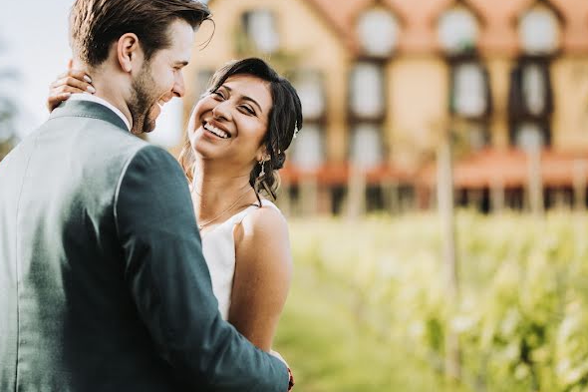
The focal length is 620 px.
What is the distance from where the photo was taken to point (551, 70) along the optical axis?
29709 millimetres

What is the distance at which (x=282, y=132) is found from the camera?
2.02 m

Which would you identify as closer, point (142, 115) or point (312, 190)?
point (142, 115)

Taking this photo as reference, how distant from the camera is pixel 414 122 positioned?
97.2ft

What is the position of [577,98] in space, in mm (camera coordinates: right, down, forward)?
(13492, -4665, 29741)

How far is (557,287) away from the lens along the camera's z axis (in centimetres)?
611

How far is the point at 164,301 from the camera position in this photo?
1308 millimetres

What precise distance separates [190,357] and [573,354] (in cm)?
297

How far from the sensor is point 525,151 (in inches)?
1135

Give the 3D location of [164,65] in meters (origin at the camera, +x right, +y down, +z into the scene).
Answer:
(-0.33, -0.33, 1.57)

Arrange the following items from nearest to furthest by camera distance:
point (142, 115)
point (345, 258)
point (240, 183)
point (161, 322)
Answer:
point (161, 322), point (142, 115), point (240, 183), point (345, 258)

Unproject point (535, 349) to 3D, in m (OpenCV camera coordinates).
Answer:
(1.67, 1.06, 4.44)

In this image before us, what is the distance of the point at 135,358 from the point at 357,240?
912 centimetres

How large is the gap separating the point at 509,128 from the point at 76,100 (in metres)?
30.5

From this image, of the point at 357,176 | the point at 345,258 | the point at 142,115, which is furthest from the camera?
the point at 357,176

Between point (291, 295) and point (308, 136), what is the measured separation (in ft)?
57.8

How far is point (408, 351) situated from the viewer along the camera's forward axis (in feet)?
23.9

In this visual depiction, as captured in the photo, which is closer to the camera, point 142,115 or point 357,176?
point 142,115

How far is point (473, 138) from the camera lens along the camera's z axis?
97.1ft

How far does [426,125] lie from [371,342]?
2236cm

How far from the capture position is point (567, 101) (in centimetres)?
2983

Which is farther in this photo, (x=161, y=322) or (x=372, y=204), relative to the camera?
(x=372, y=204)

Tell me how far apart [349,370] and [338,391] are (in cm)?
64
